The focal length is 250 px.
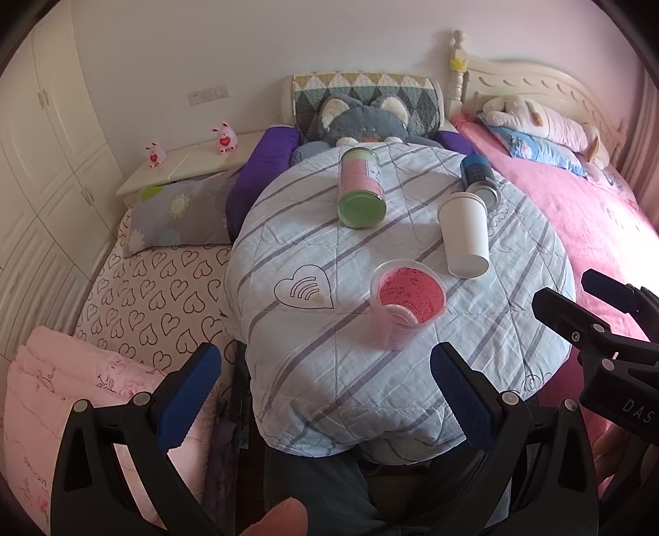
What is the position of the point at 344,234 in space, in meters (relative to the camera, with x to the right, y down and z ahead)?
(0.028, -0.050, 0.342)

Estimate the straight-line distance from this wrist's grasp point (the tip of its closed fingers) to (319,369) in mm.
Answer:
122

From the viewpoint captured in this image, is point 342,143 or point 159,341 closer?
point 159,341

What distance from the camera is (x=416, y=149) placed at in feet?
1.637

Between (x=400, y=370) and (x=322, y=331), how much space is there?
3.49 inches

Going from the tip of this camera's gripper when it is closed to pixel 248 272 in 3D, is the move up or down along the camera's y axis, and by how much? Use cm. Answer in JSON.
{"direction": "up", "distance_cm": 3.4}

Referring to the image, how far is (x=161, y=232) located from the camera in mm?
954

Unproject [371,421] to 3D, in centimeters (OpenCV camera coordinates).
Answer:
(4.6, 14.7, 21.4)

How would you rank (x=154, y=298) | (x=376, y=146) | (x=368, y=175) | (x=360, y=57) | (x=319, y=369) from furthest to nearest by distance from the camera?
(x=360, y=57), (x=154, y=298), (x=376, y=146), (x=368, y=175), (x=319, y=369)

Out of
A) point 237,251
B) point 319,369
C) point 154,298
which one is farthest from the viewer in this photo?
point 154,298

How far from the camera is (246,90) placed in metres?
1.047

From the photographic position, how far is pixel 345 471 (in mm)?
322

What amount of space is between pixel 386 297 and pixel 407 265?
4.3 centimetres

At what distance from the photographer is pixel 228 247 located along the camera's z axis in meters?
0.949

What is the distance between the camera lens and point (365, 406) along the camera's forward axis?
214mm

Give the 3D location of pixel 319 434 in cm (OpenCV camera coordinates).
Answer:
(-0.6, 20.9, 27.7)

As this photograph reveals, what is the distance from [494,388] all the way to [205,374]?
11.3 centimetres

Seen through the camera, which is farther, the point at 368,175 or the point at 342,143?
the point at 342,143

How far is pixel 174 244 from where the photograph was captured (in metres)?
0.980

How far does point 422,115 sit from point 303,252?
40.05 inches

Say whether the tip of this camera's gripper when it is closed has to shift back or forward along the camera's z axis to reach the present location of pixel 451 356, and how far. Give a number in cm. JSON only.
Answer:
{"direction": "back", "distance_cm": 3.7}

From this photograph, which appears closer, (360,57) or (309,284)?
(309,284)

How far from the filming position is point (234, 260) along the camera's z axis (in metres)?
0.342

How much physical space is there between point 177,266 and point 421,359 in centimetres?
98.5

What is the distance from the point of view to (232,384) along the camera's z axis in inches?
26.23

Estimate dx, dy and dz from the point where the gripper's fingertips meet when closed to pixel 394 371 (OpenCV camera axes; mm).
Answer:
(68, 61, 94)

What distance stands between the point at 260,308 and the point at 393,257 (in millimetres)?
174
